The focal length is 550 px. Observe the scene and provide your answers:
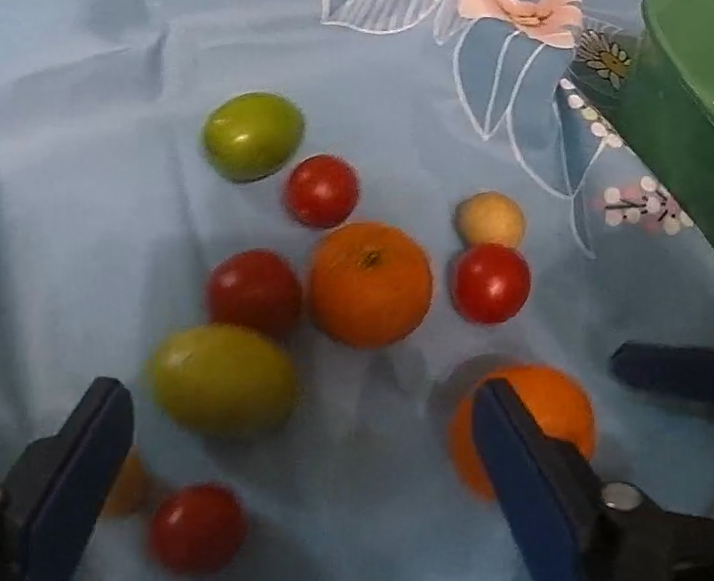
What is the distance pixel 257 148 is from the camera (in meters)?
0.199

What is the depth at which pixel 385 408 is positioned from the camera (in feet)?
0.587

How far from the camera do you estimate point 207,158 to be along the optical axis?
0.219 metres

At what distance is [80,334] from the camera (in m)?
0.171

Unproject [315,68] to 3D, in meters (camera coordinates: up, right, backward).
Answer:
(0.107, -0.019, -0.247)

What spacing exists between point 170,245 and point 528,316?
13.9 cm

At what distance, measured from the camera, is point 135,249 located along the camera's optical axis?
19.2cm

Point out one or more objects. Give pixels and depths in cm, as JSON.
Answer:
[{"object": "red tomato", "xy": [195, 528], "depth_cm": 13.3}, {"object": "yellow-green fruit", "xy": [219, 378], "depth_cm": 14.6}, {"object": "blue flowered cloth", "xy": [42, 18], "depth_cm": 20.3}]

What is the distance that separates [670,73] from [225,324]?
0.198 metres

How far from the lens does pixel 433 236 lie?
21.6cm

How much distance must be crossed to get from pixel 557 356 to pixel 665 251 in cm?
6.6

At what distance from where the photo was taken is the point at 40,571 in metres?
0.064

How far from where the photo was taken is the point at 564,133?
0.764ft

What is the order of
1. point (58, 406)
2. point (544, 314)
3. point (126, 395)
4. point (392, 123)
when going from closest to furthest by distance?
1. point (126, 395)
2. point (58, 406)
3. point (544, 314)
4. point (392, 123)

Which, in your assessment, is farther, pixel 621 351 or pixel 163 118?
pixel 163 118

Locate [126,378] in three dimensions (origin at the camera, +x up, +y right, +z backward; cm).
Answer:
(-3.0, -7.6, -16.8)

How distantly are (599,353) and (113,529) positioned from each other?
18.3 centimetres
